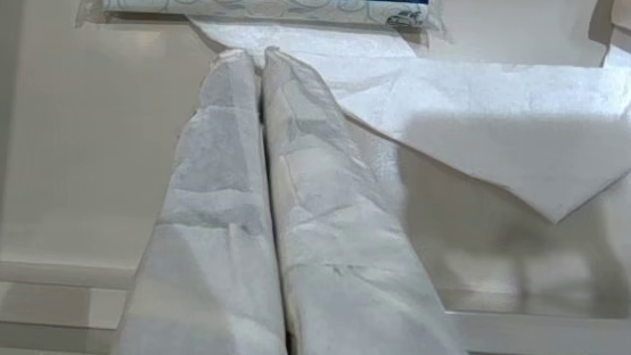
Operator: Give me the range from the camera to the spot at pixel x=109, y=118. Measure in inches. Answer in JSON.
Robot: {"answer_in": 17.0}
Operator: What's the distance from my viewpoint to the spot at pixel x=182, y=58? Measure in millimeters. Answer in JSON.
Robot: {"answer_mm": 442}
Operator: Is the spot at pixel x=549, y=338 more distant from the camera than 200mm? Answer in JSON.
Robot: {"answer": true}
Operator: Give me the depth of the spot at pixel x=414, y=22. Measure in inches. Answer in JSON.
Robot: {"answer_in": 17.5}
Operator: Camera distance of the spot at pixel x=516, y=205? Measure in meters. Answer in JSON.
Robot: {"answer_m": 0.464}
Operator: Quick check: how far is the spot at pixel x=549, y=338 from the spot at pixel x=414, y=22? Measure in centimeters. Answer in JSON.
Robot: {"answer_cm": 21.2}
